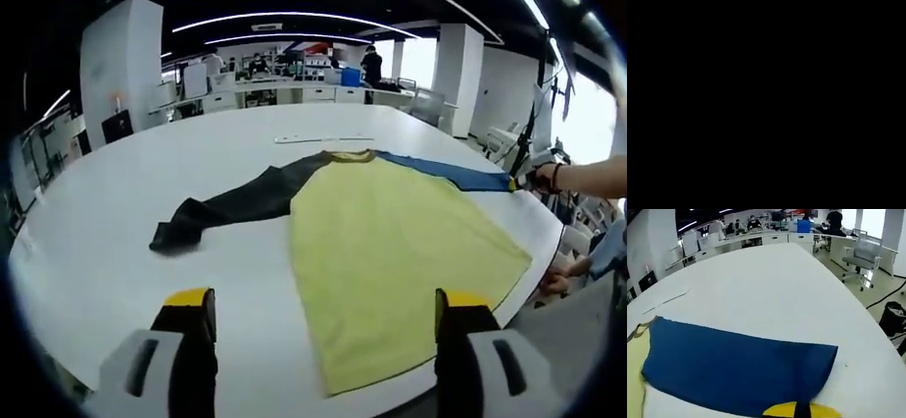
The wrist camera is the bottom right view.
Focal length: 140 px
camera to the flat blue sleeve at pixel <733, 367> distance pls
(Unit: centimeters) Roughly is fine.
16 centimeters.
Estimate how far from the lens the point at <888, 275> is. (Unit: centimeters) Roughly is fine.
244 centimeters.
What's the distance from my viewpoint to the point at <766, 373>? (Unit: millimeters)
147 millimeters.
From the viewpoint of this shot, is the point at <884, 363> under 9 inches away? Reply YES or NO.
YES.
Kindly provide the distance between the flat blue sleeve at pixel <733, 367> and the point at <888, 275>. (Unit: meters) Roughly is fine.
3.97 meters.
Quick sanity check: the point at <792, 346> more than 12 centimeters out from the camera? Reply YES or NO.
YES.
